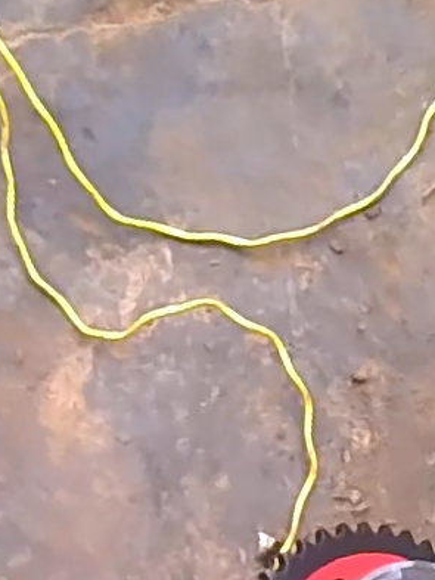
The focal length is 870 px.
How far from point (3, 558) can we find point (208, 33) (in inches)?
11.96

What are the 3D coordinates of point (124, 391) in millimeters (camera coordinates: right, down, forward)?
(-49, 54, 459)

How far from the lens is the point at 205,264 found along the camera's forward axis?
46.8cm

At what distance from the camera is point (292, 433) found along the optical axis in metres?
0.446

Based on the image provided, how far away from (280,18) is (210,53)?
0.147 ft

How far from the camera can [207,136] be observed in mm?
492

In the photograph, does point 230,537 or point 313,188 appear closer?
point 230,537

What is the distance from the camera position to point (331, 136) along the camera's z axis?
19.22 inches

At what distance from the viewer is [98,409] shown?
45.7cm

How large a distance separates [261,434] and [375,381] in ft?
0.217

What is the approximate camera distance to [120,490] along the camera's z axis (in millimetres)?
445

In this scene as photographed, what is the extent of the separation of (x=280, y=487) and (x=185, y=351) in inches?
3.46

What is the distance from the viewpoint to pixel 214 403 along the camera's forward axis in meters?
0.453

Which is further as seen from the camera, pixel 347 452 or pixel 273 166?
pixel 273 166

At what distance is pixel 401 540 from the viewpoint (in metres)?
0.407

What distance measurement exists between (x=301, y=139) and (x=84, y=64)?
127 millimetres

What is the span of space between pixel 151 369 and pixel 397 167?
6.83 inches

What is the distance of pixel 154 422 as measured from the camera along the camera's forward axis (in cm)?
45.3

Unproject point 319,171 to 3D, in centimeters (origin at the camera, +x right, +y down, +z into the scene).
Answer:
(5.6, -6.4, 48.4)

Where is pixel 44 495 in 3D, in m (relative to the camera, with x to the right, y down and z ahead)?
(-0.089, 0.105, 0.444)
